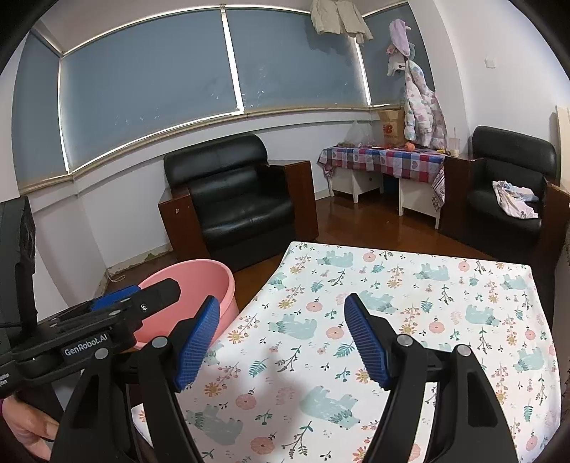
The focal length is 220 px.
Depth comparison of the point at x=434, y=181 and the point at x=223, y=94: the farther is the point at x=223, y=94.
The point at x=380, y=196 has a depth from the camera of 2.04 m.
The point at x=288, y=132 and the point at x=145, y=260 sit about 1.71 m from each other.
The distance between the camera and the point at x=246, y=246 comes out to 1.24 m.
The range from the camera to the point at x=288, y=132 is 1.83 m.
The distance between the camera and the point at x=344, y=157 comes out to 1.85 m.
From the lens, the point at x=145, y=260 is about 1.64 m away.
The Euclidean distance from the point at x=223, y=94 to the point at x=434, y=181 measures 1.71 m.
